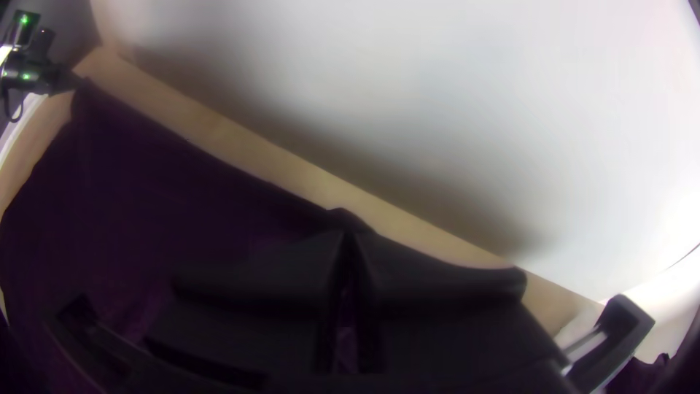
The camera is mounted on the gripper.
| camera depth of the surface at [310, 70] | 29.5 cm. |
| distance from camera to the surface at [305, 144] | 40.3 cm. |
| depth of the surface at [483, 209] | 33.1 cm. |
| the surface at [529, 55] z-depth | 16.5 cm. |
